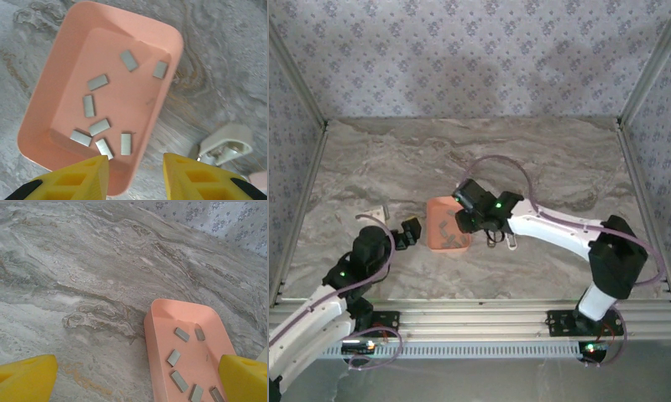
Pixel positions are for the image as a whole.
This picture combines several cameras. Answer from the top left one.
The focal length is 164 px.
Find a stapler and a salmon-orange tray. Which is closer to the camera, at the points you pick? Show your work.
Stapler: pixel (225, 146), depth ≈ 13.5 cm
Salmon-orange tray: pixel (50, 100), depth ≈ 19.7 cm
Comparison: 13.5 < 19.7
Closer to the camera: stapler
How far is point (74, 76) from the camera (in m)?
0.215
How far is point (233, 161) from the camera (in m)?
0.186
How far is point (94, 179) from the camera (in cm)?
6.6
